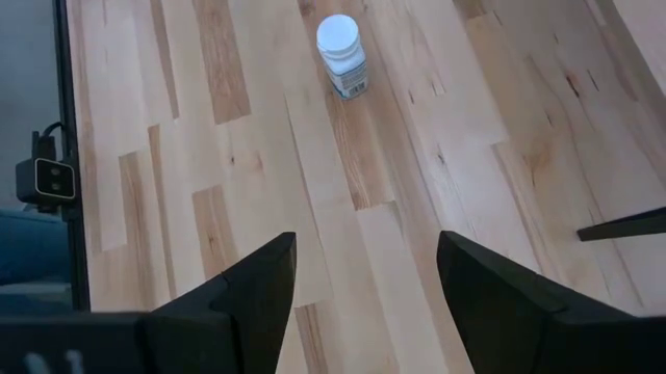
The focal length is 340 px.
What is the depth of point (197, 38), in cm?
44.2
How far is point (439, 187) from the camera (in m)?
0.353
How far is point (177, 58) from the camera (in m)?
0.440
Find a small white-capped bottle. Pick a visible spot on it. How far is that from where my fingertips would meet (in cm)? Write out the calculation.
Where the fingertips would meet: pixel (368, 247), depth ≈ 10.9 cm
Small white-capped bottle: pixel (338, 37), depth ≈ 31.5 cm
Forward = object depth - fingertip depth = 31.5 - 10.9 = 20.6 cm
Right of the fingertips ≈ -0.8 cm
Down from the fingertips ≈ -16.2 cm
Straight-line distance = √(forward² + right² + down²) = √(20.6² + (-0.8)² + (-16.2)²) = 26.2 cm
